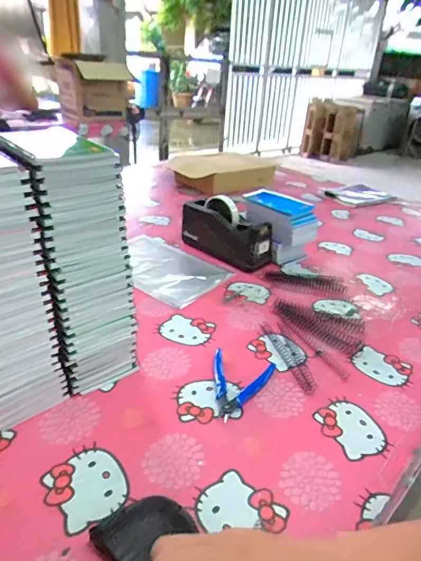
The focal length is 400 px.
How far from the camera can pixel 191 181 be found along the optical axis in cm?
122.6

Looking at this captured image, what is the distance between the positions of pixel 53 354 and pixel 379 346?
47.6 cm

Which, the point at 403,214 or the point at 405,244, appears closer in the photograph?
the point at 405,244

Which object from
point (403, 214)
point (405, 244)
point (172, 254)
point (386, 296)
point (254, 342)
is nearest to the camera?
point (254, 342)

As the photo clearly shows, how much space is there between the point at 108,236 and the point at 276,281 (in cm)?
41.4

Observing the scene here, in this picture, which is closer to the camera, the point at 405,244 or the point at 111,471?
the point at 111,471

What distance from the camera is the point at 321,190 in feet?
4.35

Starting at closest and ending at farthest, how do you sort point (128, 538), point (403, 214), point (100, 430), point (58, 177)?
point (128, 538)
point (58, 177)
point (100, 430)
point (403, 214)

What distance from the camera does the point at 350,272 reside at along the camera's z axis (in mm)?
841

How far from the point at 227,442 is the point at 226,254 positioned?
44.1 cm

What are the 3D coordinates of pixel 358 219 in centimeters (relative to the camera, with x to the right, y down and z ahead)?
(42.6, -17.6, 116.7)

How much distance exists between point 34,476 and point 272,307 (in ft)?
1.41

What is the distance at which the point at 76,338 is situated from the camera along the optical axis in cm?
46.0

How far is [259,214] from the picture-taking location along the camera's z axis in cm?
84.2

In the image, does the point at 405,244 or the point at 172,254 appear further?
the point at 405,244

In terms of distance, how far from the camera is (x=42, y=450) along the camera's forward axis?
429mm

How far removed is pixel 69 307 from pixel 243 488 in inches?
10.31

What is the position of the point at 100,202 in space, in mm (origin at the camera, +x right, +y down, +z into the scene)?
(-115, -82, 424)

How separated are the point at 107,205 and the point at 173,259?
416 millimetres

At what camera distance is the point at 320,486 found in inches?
16.57

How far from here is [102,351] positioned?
1.624 feet

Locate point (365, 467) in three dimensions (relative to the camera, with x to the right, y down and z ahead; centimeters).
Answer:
(17.0, 20.6, 44.4)

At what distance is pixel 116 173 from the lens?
41.9 centimetres
